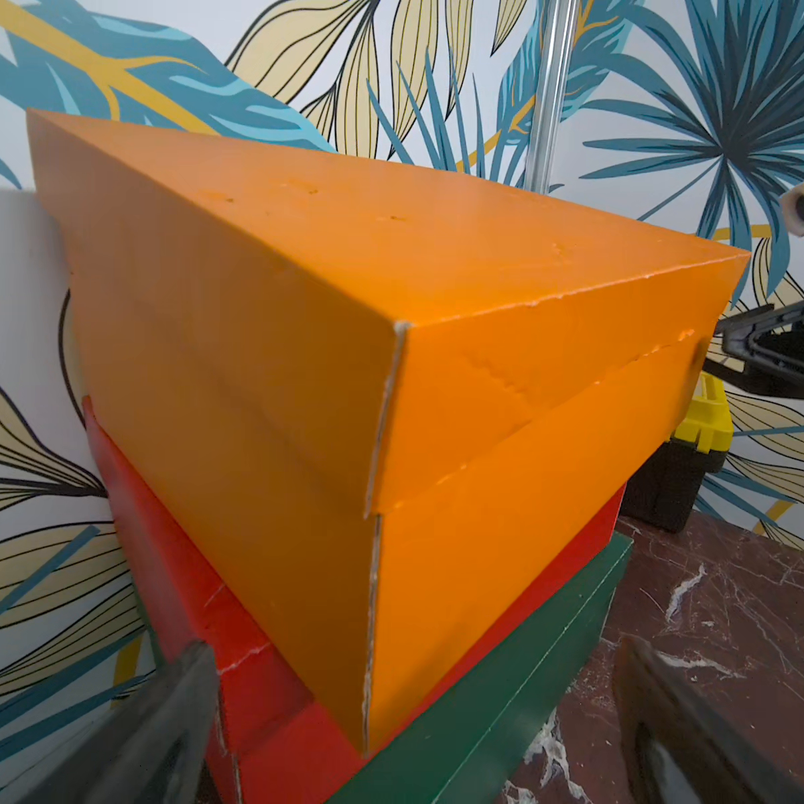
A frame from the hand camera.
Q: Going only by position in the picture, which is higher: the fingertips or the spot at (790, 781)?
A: the fingertips
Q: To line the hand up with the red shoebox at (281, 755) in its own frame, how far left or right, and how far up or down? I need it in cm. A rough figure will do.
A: 5 to the left / 11 down
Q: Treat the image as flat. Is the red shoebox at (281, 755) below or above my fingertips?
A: below
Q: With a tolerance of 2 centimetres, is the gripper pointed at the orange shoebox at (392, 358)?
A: no
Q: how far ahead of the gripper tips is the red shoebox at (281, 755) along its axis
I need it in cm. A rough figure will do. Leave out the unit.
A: 4
